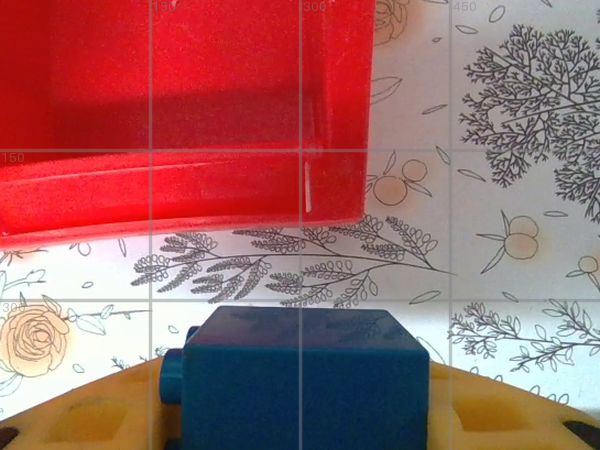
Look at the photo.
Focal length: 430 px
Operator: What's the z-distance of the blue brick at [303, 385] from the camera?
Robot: I'd say 6.8 cm.
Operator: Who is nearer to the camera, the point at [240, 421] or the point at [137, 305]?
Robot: The point at [240, 421] is closer.
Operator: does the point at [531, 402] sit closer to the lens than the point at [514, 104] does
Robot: Yes.
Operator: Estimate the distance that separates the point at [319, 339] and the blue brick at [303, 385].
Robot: Roughly 0.8 cm.
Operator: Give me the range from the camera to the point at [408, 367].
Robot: Roughly 6.9 cm from the viewpoint.
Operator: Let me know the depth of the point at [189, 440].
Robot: That's 6.8 cm.
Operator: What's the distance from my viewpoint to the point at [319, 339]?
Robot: The camera is 7.3 cm from the point at [319, 339].
